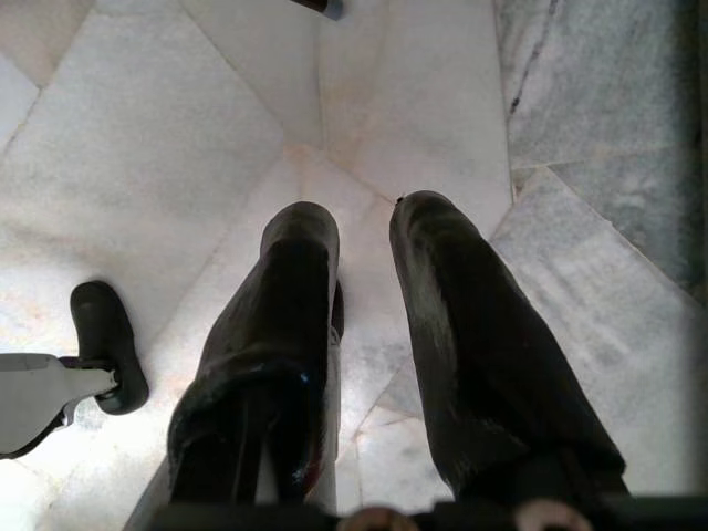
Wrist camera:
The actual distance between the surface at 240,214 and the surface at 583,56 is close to 0.524 metres.
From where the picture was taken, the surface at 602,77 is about 0.616 metres away.
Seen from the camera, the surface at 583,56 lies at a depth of 0.614 metres.
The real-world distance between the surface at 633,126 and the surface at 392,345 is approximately 0.457 metres.
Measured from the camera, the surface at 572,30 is 0.612 metres away.
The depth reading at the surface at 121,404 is 0.618 metres.
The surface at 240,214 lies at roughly 0.622 metres from the camera.
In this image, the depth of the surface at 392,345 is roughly 0.638 metres.
